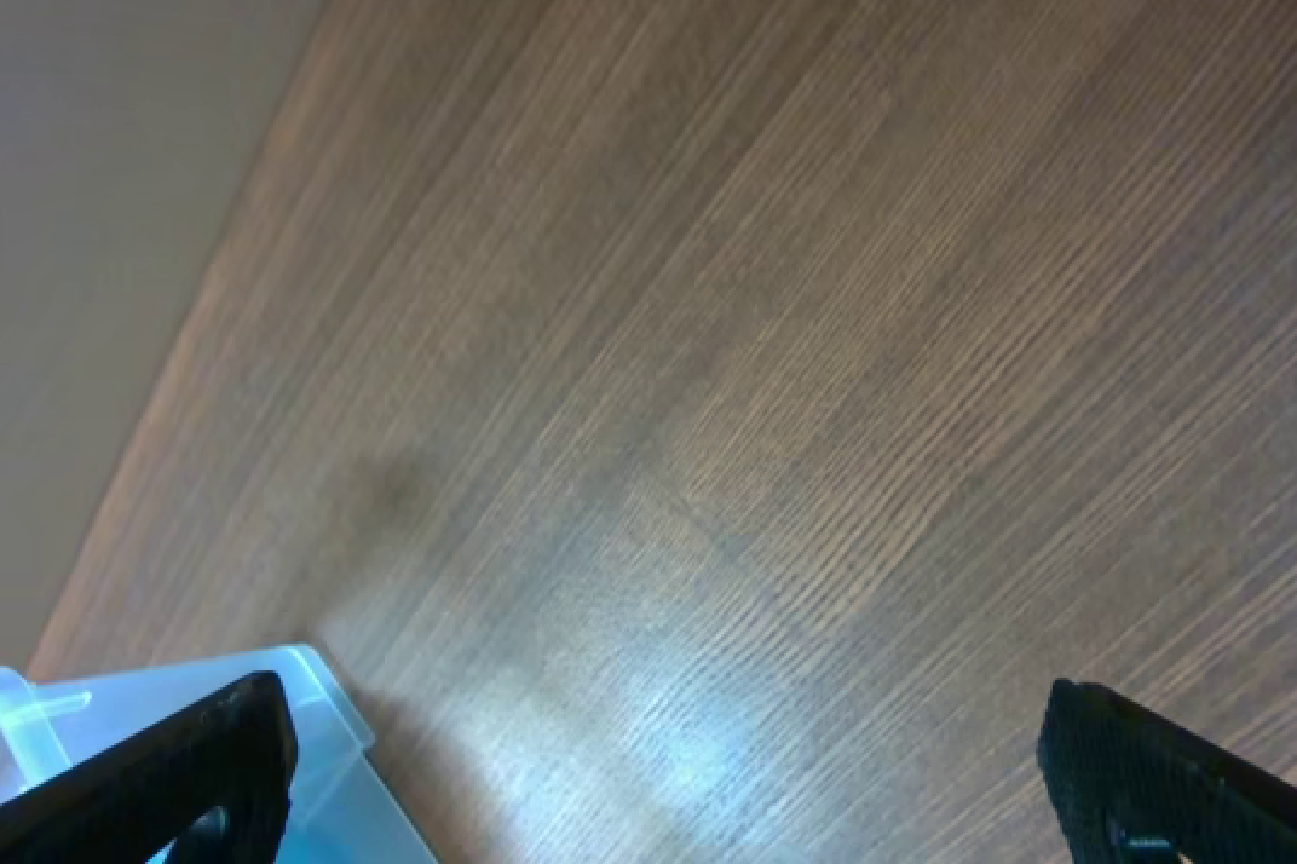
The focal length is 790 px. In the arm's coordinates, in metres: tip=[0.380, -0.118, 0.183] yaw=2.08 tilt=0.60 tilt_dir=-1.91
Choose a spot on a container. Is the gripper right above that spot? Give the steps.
Container: at (25, 729)
Going straight down, the gripper lands at: (924, 532)
Offset right in the image ≈ -0.296 m
Offset up in the image ≈ -0.075 m
Image right, in the arm's axes = (cos(yaw), sin(yaw)) = (cos(2.08), sin(2.08)) = (-0.487, 0.873)
Image up, in the arm's axes = (-sin(yaw), cos(yaw)) = (-0.873, -0.487)
Move = offset right * image right + offset up * image up = -0.296 * (-0.487, 0.873) + (-0.075) * (-0.873, -0.487) = (0.210, -0.222) m
New position = tip + move = (0.380, -0.118) + (0.210, -0.222) = (0.590, -0.340) m
Distance to move = sqrt(0.210^2 + (-0.222)^2) = 0.306 m
Lined up (within 0.02 m)? 0.306 >= 0.02, so no
